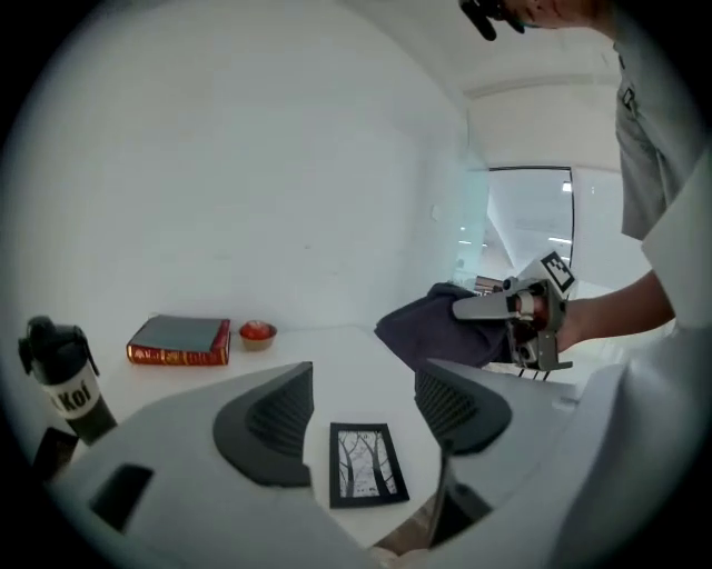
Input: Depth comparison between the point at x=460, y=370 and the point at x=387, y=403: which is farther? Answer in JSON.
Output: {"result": "point at x=387, y=403"}
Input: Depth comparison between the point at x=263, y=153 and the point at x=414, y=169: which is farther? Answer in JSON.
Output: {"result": "point at x=414, y=169"}
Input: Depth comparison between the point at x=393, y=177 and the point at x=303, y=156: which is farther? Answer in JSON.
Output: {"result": "point at x=393, y=177"}
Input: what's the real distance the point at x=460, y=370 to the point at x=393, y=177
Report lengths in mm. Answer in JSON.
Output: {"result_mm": 879}
